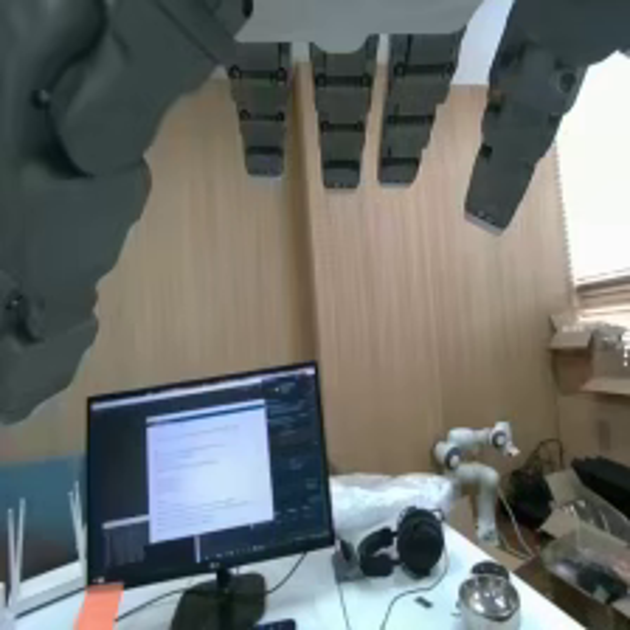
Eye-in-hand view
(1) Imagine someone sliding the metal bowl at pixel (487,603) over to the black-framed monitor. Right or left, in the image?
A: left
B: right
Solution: A
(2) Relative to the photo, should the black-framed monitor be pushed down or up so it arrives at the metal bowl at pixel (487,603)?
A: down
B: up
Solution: A
